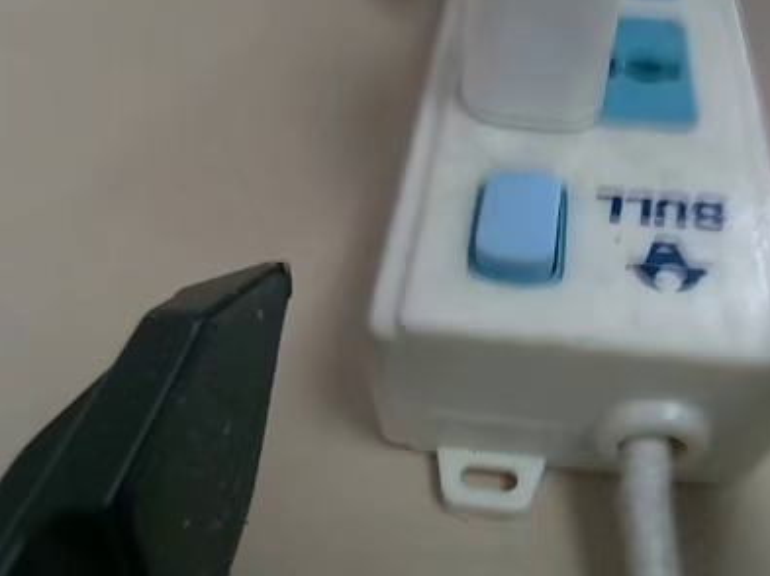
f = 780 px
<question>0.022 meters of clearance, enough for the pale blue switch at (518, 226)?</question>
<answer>Yes.</answer>
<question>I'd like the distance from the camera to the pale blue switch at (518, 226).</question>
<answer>About 10.3 centimeters.</answer>
